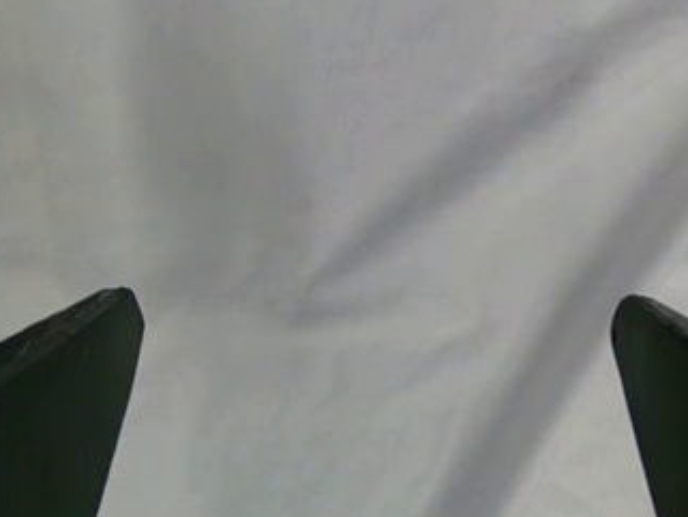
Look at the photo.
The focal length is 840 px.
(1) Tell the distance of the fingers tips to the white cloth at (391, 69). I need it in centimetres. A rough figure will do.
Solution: Roughly 16 cm
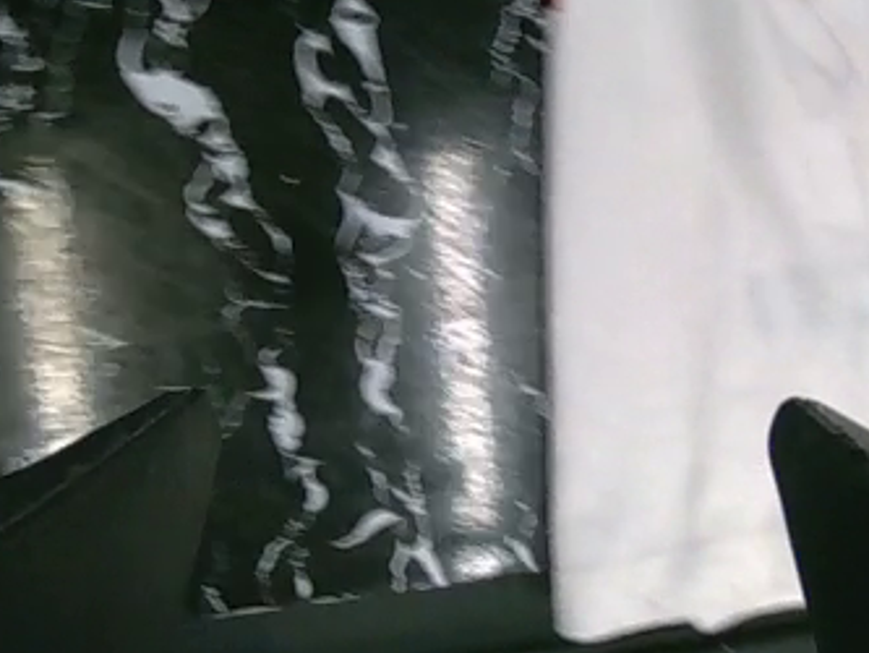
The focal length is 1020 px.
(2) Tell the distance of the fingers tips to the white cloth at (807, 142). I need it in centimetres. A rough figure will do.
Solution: Roughly 26 cm
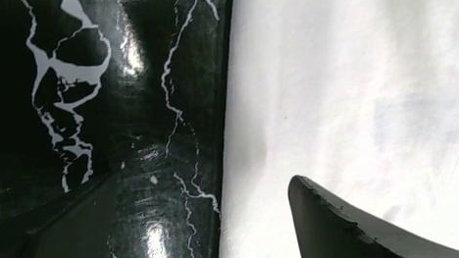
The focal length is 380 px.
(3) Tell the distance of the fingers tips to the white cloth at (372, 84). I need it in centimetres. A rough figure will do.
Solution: Roughly 9 cm
